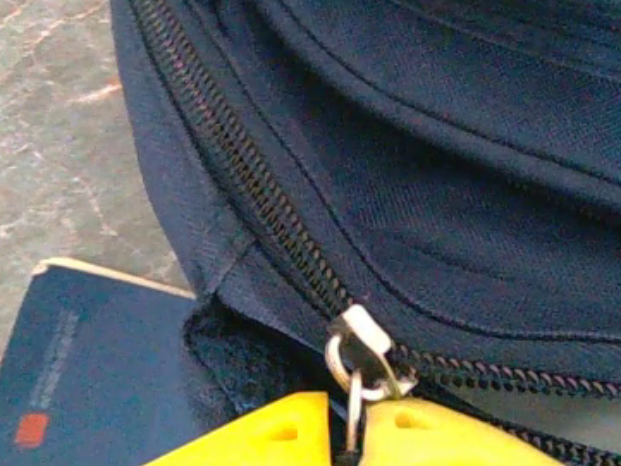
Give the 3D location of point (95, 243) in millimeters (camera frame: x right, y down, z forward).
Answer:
(-56, 2, 180)

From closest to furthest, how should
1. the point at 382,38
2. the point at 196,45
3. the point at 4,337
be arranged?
the point at 196,45
the point at 382,38
the point at 4,337

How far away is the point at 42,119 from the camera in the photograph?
0.183 metres

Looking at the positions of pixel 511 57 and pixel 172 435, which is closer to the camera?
pixel 511 57

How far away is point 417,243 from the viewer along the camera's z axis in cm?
14.9

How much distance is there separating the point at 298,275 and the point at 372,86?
0.054 meters

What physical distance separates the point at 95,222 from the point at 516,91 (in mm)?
111

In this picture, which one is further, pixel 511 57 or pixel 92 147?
pixel 92 147

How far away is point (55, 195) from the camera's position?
181mm

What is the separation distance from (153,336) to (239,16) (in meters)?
0.078

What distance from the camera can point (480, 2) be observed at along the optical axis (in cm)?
13.6

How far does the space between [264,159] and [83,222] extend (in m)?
0.086

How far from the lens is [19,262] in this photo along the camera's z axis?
180mm

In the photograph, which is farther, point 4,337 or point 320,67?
point 4,337

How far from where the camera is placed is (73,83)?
7.22 inches

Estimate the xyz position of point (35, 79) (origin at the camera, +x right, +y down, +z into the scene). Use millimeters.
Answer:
(-75, -42, 184)

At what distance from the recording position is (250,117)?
116 mm

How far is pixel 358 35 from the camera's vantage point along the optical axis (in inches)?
5.71

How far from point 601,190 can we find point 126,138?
119mm

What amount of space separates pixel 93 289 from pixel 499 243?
94 millimetres

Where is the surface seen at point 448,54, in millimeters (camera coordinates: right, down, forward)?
(30, -39, 142)

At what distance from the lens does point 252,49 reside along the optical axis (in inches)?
6.09

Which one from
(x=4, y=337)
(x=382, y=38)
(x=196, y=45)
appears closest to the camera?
(x=196, y=45)
